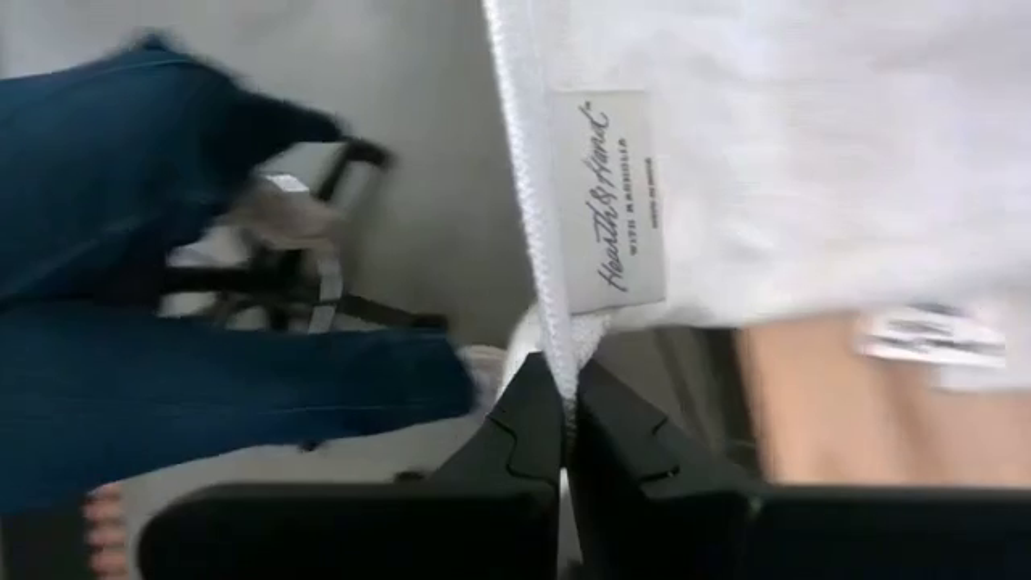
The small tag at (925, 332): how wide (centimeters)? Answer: 2.6cm
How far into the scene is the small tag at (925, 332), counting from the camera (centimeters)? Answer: 22.6cm
